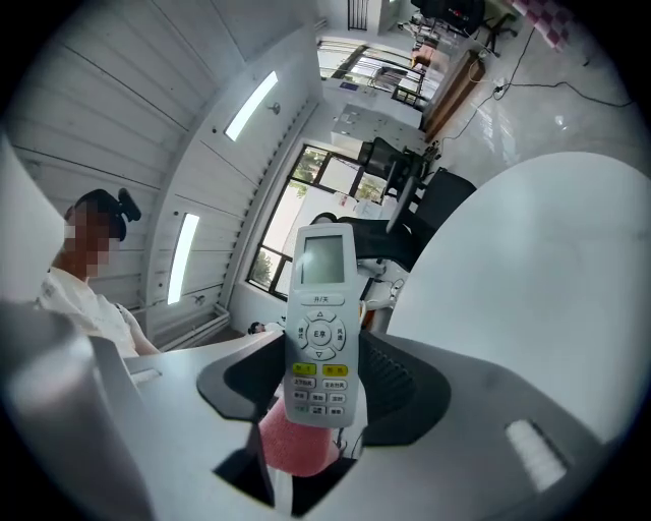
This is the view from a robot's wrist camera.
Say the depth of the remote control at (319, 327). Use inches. It's 3.7 inches away.
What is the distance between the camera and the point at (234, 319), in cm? About 338.4 centimetres.
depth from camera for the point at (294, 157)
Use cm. The camera is 323.9 centimetres from the point at (294, 157).
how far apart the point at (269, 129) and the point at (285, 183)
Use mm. Just about 1255 millimetres.
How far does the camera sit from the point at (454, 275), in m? About 0.227 metres.
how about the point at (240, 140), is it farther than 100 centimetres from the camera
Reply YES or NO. YES
